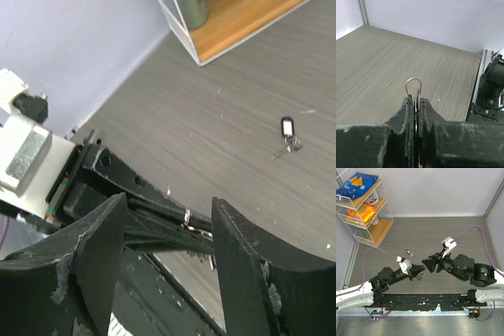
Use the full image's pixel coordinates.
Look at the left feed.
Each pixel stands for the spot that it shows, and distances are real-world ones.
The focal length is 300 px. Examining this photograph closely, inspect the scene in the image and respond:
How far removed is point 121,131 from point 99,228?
1.950ft

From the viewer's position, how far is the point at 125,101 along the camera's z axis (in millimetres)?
719

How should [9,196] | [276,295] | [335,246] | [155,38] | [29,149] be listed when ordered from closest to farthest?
[276,295], [29,149], [9,196], [335,246], [155,38]

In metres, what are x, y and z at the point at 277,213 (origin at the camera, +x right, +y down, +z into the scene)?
(0.172, 0.073, 0.466)

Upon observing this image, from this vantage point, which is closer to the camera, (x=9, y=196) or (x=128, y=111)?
(x=9, y=196)

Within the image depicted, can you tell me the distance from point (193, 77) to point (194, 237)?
1.669 feet

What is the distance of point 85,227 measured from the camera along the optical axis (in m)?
0.101

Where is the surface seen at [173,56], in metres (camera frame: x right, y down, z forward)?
(0.014, -0.273, 0.729)

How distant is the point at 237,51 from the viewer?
0.655m

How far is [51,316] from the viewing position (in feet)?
0.205

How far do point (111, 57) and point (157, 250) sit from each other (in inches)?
25.47

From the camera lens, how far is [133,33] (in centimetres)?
78.2

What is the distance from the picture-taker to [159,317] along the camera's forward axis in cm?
46.2

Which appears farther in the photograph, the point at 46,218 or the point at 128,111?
the point at 128,111

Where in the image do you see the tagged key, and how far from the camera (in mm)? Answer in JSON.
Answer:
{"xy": [286, 131], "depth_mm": 514}

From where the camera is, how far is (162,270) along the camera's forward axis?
19.58 inches

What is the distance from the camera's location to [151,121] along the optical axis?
65.9 cm

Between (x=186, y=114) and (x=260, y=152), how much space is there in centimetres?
18.5
